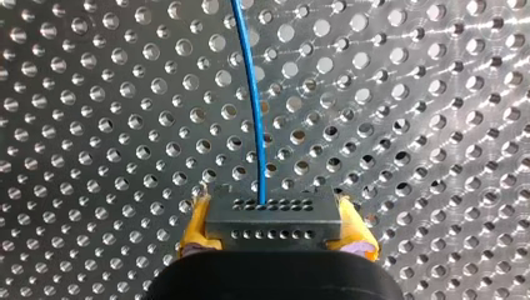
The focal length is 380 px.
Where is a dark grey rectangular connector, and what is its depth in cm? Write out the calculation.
Pixel: (289, 224)
Edge pixels: (206, 217), (340, 221)
Apparent size = √((340 - 206)² + (221 - 217)²) = 134 px
True size ≈ 4.0 cm
Distance = focal length · true size / apparent size = 380 · 4.0 / 134 = 11.3 cm
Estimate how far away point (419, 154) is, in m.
0.225
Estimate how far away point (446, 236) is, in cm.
24.0
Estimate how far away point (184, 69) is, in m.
0.223
